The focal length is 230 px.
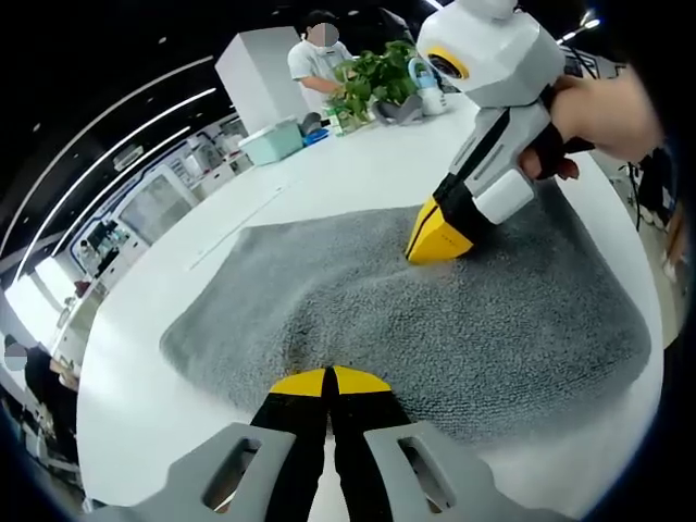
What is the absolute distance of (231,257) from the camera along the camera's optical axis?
0.877ft

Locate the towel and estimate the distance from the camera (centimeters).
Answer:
(435, 315), 11.1 centimeters

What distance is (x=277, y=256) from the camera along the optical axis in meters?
0.23

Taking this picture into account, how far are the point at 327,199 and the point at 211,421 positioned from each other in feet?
0.95

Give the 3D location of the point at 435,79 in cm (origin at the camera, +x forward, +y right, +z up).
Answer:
(53.3, 32.9, 61.6)

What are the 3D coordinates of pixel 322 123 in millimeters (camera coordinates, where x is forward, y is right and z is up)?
(824, -61, 579)

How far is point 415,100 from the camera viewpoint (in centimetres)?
50.5

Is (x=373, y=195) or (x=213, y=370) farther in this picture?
(x=373, y=195)

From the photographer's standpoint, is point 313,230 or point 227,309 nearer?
point 227,309

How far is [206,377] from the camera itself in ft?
0.46

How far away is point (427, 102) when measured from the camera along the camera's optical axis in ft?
1.80

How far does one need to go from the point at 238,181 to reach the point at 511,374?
0.91 meters

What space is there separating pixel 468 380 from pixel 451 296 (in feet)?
0.16

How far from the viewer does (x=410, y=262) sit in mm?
153

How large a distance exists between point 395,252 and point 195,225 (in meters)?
0.59

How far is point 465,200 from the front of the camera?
106 millimetres

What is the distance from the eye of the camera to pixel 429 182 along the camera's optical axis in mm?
251

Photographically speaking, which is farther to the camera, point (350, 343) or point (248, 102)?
point (248, 102)
